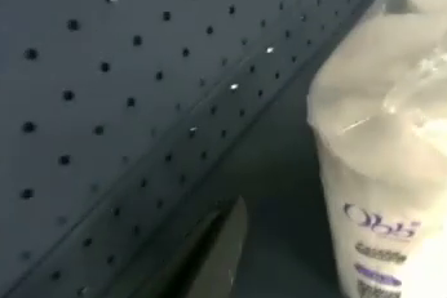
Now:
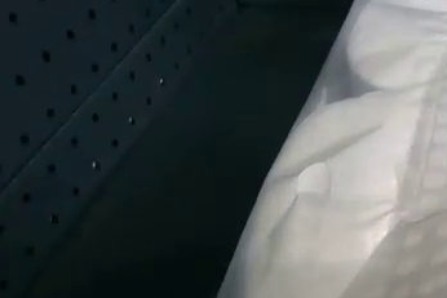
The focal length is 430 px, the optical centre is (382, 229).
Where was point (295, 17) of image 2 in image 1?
out of view
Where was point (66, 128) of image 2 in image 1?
[251, 56]
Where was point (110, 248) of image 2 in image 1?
[264, 168]
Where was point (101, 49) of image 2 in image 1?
out of view
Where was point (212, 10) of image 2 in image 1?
out of view
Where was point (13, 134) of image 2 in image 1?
[218, 56]
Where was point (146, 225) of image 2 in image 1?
[296, 155]
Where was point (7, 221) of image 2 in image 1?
[198, 127]
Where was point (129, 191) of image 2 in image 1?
[284, 122]
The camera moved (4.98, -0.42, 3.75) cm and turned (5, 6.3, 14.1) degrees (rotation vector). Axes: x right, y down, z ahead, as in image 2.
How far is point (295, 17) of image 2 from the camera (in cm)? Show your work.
Match in image 1: out of view, so can't triangulate
Depth by eye ≈ 41.7 cm
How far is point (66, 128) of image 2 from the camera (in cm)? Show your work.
Match in image 1: (251, 56)
Lens distortion: small
Corrected for the turn = (251, 56) rotated by (-5, -6.3, -14.1) degrees = (167, 134)
Disparity in x = 167 − 66 = 101 px
Pixels from centre = 167 − 382 = -215 px
Depth = (focal length × move right − pixels from centre × move ahead) / disparity = (430 × 4.98 − (-215) × 3.75) / 101 = (2141.4 − (-806.25)) / 101 = 2947.65 / 101 = 29.2 cm
